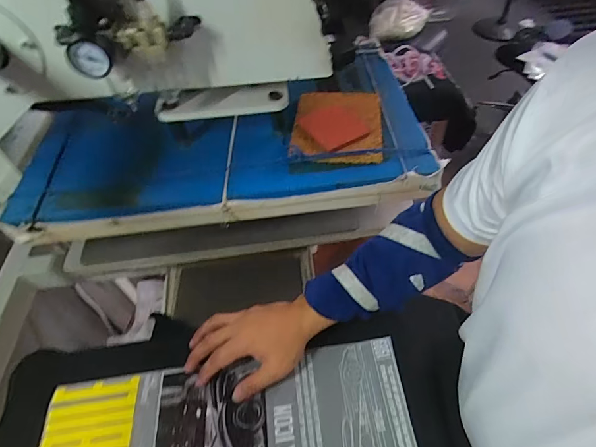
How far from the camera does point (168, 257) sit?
2.121ft

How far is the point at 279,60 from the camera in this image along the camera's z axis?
55.7 cm

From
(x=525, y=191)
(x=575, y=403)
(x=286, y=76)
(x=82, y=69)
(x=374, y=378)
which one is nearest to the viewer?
(x=575, y=403)

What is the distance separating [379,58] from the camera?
74.3cm

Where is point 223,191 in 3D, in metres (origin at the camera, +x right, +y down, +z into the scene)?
(-0.102, -0.044, 0.524)

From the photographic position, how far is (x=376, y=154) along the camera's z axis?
21.10 inches

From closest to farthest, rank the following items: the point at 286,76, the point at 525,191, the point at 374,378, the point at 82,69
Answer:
the point at 525,191 → the point at 82,69 → the point at 374,378 → the point at 286,76

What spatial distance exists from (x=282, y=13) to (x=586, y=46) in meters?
0.370

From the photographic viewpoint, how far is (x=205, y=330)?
49.6cm

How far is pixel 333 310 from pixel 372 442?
0.153m

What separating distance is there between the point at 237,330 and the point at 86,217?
0.259 m

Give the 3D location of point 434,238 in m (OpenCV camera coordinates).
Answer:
(0.156, 0.018, 0.408)

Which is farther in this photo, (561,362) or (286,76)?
(286,76)

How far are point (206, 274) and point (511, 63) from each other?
1.781 metres

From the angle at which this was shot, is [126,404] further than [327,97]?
No

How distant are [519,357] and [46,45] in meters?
0.592

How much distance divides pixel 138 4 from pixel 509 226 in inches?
16.64

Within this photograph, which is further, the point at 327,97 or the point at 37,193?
the point at 327,97

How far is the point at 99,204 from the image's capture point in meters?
0.530

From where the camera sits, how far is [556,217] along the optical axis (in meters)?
0.207

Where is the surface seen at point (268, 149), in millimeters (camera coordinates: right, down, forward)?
(-42, -110, 553)

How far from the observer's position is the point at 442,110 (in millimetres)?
1388

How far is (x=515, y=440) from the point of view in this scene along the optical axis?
26.7 cm
